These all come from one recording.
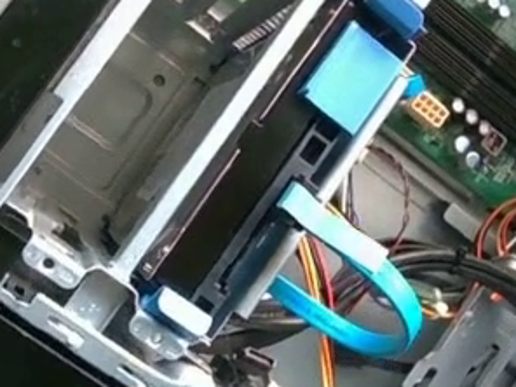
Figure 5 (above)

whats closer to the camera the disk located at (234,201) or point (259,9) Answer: disk located at (234,201)
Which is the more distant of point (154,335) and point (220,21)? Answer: point (220,21)
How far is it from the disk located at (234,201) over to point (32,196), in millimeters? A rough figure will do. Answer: 160
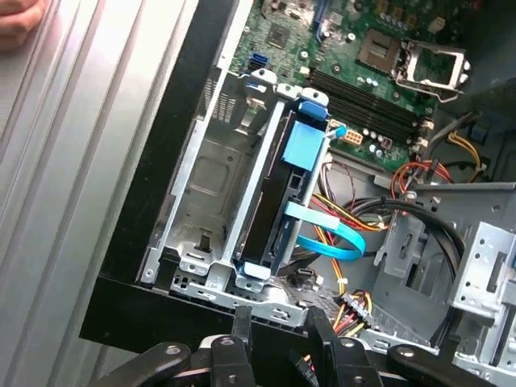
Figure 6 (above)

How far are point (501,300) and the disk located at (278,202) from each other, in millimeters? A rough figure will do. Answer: 171
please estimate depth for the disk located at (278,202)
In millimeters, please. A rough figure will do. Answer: 201
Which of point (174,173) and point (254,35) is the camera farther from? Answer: point (254,35)
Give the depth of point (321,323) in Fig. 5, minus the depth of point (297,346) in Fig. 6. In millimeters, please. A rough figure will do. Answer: 64
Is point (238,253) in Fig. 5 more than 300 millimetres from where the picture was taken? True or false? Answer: false
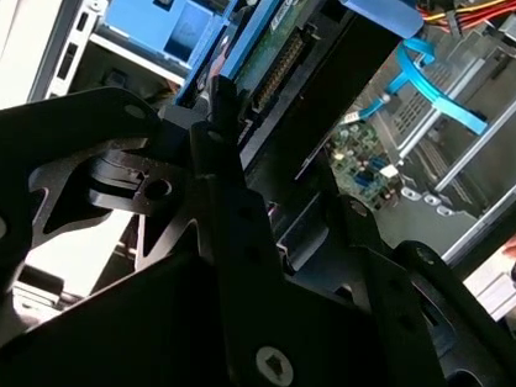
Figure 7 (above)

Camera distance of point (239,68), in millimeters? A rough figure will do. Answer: 168
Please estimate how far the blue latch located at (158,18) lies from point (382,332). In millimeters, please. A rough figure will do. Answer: 250
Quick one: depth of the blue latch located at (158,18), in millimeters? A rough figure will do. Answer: 284
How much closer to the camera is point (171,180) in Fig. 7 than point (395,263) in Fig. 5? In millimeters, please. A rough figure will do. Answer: 212
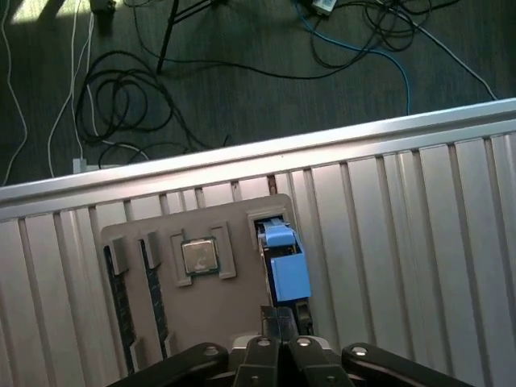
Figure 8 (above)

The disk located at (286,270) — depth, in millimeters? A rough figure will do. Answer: 188
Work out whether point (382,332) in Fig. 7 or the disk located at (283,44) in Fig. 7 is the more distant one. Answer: disk located at (283,44) in Fig. 7
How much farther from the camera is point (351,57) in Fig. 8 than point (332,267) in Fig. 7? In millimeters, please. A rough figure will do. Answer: 1032
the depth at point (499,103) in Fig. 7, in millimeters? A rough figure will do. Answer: 454
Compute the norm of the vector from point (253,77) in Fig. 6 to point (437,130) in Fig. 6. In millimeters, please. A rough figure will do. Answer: 280
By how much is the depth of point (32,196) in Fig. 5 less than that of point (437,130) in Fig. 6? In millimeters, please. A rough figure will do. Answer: 51
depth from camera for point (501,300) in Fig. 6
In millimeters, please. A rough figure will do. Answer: 218
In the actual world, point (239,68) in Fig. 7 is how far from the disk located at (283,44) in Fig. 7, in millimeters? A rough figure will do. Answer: 31
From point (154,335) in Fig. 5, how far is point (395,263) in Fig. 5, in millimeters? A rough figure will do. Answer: 163
